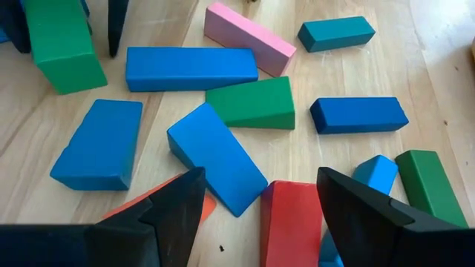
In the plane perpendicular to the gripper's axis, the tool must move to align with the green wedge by 2 millimeters left and 17 millimeters up.
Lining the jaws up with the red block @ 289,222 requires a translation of 15 millimeters right and 31 millimeters down.
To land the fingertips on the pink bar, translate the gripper 3 millimeters left, 59 millimeters up and 97 millimeters forward.
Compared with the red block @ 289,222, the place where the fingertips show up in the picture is higher.
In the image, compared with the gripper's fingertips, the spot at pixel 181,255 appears lower.
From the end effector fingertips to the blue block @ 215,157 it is 37 millimeters.
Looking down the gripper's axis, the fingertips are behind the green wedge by 62 millimeters.
